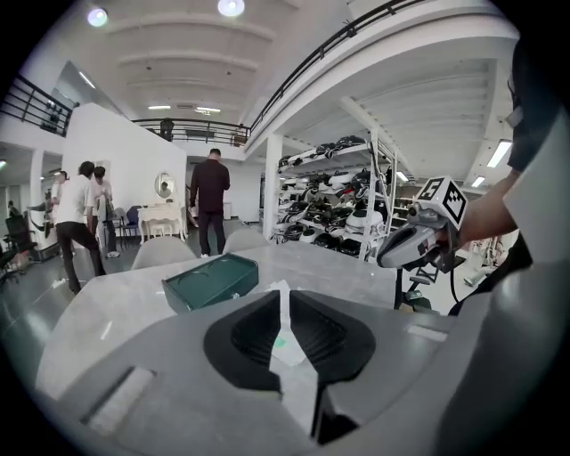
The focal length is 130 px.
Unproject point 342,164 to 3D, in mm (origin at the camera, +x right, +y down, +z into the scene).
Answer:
(857, -885, 1773)

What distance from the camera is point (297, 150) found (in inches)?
139.44

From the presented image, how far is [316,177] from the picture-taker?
1645 mm

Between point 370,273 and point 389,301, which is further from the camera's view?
point 370,273

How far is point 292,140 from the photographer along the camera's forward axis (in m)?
3.292

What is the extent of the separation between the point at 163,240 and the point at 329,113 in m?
3.002

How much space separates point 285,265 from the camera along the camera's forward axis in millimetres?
605

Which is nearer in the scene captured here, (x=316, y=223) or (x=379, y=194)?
(x=379, y=194)

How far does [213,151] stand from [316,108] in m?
1.695

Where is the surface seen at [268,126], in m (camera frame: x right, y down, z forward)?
(-0.348, -2.264, 2.689)

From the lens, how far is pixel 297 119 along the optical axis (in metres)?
1.973

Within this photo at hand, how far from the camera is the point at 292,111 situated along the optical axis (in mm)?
1838

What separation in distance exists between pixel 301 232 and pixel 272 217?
0.858 meters

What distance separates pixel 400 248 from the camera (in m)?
0.173

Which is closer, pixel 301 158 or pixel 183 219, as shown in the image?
pixel 301 158

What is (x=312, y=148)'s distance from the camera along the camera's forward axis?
12.033 feet

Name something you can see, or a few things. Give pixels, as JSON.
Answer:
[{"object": "pack", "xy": [288, 352]}]

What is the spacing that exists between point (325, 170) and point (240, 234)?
2.047 metres
